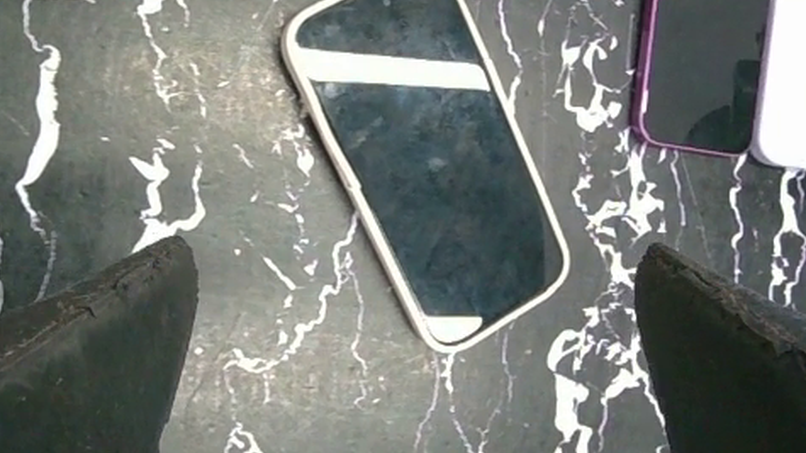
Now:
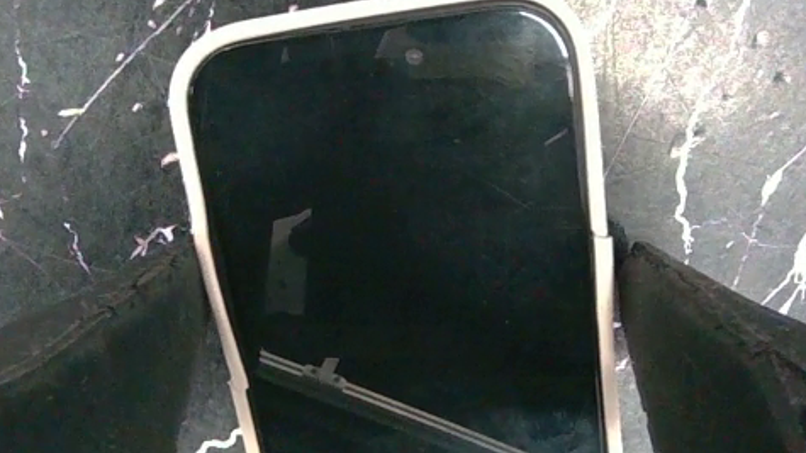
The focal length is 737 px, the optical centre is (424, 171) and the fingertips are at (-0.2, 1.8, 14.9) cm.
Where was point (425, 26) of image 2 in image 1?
out of view
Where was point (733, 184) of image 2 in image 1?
[526, 30]
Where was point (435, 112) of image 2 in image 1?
[403, 23]
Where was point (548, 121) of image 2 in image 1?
[449, 14]
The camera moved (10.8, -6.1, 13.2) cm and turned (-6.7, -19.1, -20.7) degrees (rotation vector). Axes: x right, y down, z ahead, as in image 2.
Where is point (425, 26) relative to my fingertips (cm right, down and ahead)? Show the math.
Same point in image 1: out of view, so can't triangulate
Depth ≈ 13.0 cm
Right of the camera = (x - centre x) * depth / focal length = (425 - 424) * 13.0 / 737 = 0.0 cm
Down from the camera = (y - centre y) * depth / focal length = (26 - 171) * 13.0 / 737 = -2.6 cm
From the fingertips = (right, down, depth) - fingertips = (0.0, -2.6, 13.0) - (-0.2, 1.8, 14.9) = (0.2, -4.4, -1.9) cm
Between the fingers? no
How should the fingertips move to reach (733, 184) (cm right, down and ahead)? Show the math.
Same point in image 1: (526, 30)
Lens distortion: small
Corrected for the turn = (526, 30) rotated by (6.7, 19.1, 20.7) degrees = (871, 17)
Shift in y = 17 - 184 = -167 px
Pixels from centre = 17 - 171 = -154 px
Depth = (focal length * move down - pixels from centre * move ahead) / shift = (737 * (-6.1) - (-154) * 13.2) / (-167) = (-4495.7 - (-2032.8)) / (-167) = -2462.9 / (-167) = 14.7 cm
Right of the camera = (x - centre x) * depth / focal length = (733 - 424) * 14.7 / 737 = 6.2 cm
Down from the camera = (y - centre y) * depth / focal length = (184 - 171) * 14.7 / 737 = 0.3 cm
From the fingertips = (right, down, depth) - fingertips = (6.2, 0.3, 14.7) - (-0.2, 1.8, 14.9) = (6.4, -1.5, -0.2) cm
Between the fingers? no
